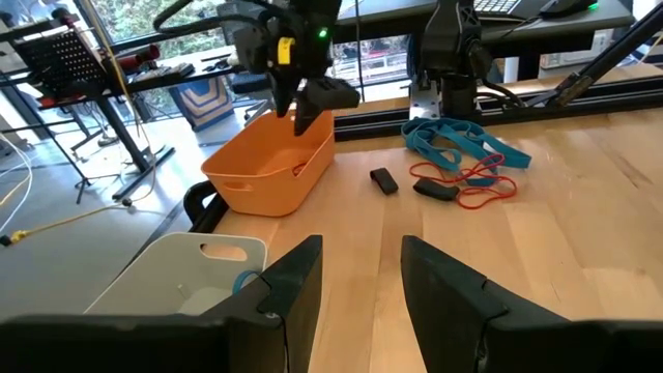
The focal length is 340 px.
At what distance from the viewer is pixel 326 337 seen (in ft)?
0.984

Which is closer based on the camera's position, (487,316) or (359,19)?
(487,316)

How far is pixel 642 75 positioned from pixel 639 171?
280 millimetres

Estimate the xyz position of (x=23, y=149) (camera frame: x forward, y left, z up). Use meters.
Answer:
(3.627, 3.401, 0.437)

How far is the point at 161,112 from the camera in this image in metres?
3.617

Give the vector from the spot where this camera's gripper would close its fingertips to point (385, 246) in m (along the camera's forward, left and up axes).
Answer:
(0.266, -0.047, -0.044)

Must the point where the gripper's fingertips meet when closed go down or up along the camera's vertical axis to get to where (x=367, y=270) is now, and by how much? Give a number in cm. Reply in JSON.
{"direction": "down", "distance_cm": 6.6}

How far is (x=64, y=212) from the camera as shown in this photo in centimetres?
253.3

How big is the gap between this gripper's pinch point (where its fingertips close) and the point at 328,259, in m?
0.275

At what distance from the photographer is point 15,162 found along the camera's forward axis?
361.3 cm

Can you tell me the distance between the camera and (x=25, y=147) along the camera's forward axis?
3.629m

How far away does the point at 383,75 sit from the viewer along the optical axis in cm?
299.1

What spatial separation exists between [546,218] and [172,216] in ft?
7.409

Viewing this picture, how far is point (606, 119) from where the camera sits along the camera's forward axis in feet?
1.572

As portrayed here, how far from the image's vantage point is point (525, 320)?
0.186ft

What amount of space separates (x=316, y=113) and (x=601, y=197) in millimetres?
339

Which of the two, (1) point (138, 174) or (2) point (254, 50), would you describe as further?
(1) point (138, 174)

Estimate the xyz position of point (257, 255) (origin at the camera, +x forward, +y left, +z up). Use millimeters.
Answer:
(316, 73, -62)

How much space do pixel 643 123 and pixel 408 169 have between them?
1.060 feet

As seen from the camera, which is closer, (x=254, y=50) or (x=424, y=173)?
(x=254, y=50)

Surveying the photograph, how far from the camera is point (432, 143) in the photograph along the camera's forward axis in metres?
0.524

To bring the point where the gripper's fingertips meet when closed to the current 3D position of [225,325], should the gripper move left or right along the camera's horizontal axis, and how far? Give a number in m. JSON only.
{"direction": "left", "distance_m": 0.021}

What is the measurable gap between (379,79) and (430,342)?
3.130 meters

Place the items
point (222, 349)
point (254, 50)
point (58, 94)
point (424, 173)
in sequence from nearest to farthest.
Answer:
point (222, 349) → point (254, 50) → point (424, 173) → point (58, 94)

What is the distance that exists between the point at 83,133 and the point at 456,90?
4.212 m

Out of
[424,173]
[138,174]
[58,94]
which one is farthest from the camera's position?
[138,174]

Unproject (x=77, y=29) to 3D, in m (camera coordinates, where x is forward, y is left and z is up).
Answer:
(1.742, 1.352, 0.841)
